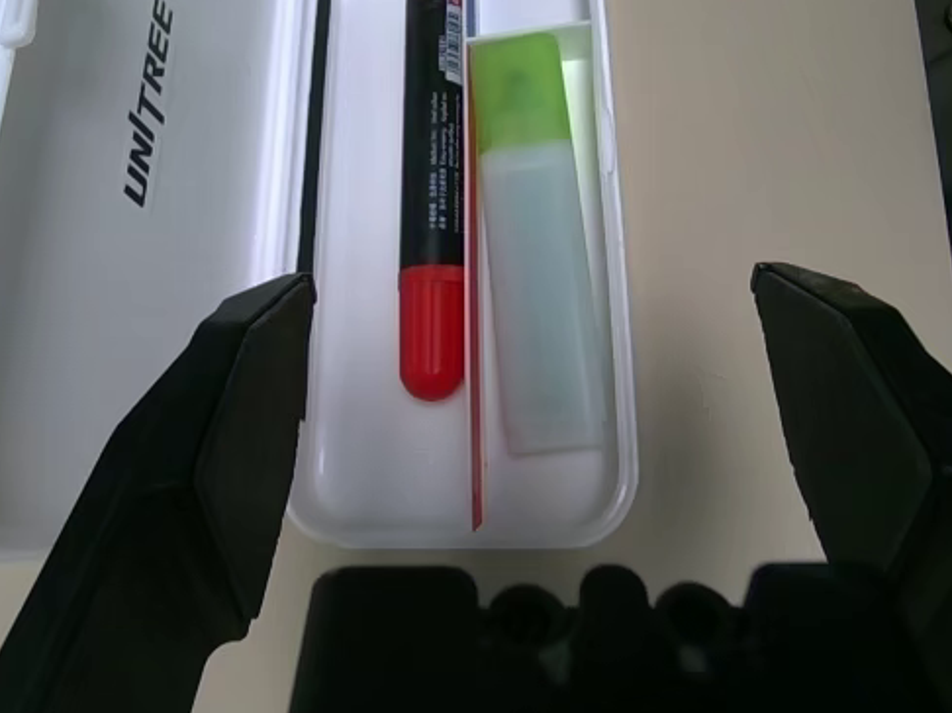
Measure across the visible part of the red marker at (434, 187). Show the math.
Real size ≈ 1.6 cm
Opposite edges: (402, 187), (463, 187)
Size in pixels = 463 - 402 = 61 px
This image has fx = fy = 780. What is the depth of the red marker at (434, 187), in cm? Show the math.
Distance from the camera = focal length × real size / size in pixels = 780 × 1.6 / 61 = 20.5 cm
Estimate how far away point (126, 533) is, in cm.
7.4
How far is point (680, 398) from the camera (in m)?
0.19
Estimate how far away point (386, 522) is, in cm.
18.8
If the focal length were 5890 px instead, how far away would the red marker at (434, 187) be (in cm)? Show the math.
Distance from the camera = focal length × real size / size in pixels = 5890 × 1.6 / 61 = 154.5 cm
